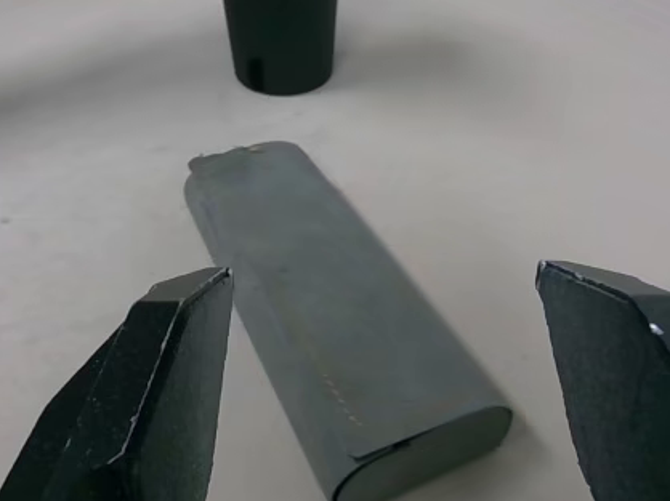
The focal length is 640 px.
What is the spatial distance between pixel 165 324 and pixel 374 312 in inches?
5.10

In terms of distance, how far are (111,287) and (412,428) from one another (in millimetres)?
133

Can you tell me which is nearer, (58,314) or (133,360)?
(133,360)

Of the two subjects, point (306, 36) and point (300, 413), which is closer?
point (300, 413)

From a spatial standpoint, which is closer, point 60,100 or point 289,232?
point 289,232

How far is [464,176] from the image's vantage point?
0.957 ft

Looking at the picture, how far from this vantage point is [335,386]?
0.177 metres

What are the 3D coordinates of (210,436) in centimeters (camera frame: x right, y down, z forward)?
(-1.7, 2.6, 8.9)

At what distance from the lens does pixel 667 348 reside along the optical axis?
0.070 m

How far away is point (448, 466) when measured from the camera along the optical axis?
179 millimetres

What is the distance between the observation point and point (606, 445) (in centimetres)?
8.1

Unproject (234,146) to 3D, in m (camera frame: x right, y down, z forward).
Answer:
(-0.050, -0.052, 0.313)

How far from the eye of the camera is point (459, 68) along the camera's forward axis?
37.4cm

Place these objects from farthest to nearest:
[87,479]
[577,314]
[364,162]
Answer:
[364,162] → [577,314] → [87,479]

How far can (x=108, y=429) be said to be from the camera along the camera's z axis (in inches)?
2.46

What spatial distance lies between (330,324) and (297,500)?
5.1cm

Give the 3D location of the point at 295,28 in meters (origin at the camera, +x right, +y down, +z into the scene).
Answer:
(-0.020, -0.114, 0.319)

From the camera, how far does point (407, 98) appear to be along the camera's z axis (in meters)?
0.348

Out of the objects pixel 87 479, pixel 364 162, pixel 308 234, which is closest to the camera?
pixel 87 479

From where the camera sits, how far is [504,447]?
0.188 meters

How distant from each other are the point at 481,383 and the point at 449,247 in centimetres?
8.8

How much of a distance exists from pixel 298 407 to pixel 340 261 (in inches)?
2.21

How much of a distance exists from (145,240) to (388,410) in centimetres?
13.7
